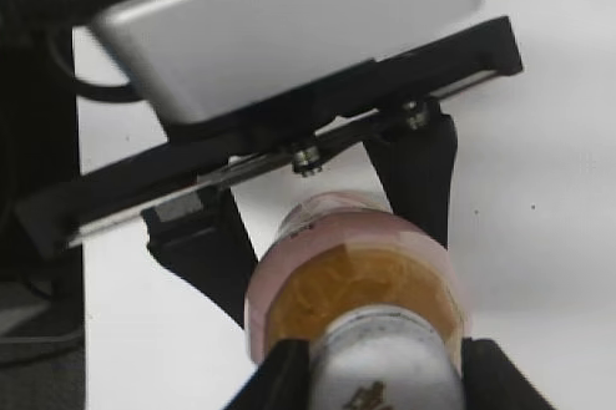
I need to point straight at the bottle at column 353, row 281. How much left/right, how much up/down? Give it in metres. Number only. Use signs: + is right and down. [-0.007, -0.014]
Tell me the along-axis distance from the gripper's tips to the bottle at column 353, row 281. Give it in metres. Number only. 0.018
